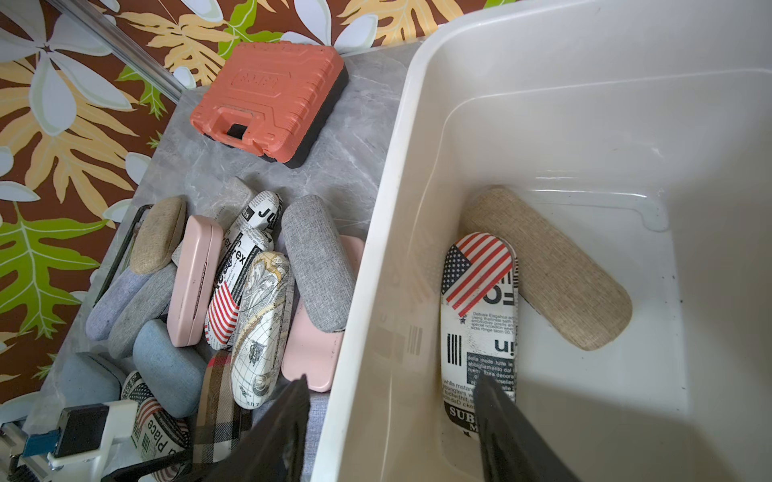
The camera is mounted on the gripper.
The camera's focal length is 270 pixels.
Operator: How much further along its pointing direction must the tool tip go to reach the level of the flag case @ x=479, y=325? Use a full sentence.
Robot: Depth-wise, along the approach, the flag case @ x=479, y=325 lies in front of the fingers by 11.4 centimeters.
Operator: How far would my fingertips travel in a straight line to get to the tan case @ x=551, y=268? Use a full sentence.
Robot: The tan case @ x=551, y=268 lies roughly 20.1 centimeters from the fingertips.
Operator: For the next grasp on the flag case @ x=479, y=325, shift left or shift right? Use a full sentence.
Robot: With the gripper as reference, the flag case @ x=479, y=325 sits to the right.
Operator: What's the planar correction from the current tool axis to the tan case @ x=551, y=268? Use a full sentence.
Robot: To center the tan case @ x=551, y=268 on the tool axis, the gripper moves 14.3 centimeters right and 3.6 centimeters down.
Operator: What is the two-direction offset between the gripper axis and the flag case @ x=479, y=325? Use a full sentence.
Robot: Aligning the claw with the flag case @ x=479, y=325 in the end effector's frame takes 7.9 centimeters right and 7.5 centimeters down.
